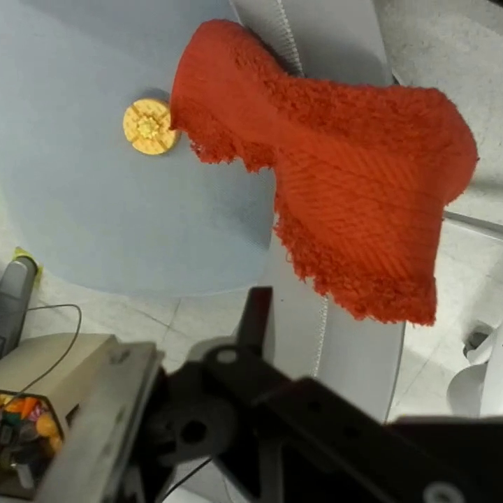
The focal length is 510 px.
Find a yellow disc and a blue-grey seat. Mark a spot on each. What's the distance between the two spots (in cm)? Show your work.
Yellow disc: at (150, 126), depth ≈ 67.0 cm
Blue-grey seat: at (108, 202), depth ≈ 73.5 cm
Gap in the image plane ≈ 12.4 cm
Depth gap = 73.5 − 67.0 = 6.5 cm
Total distance = √(gap in the image plane² + depth gap²) = √(12.4² + 6.5²) = 14.0 cm
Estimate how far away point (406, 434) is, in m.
0.087
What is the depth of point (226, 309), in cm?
130.9
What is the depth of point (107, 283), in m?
0.769
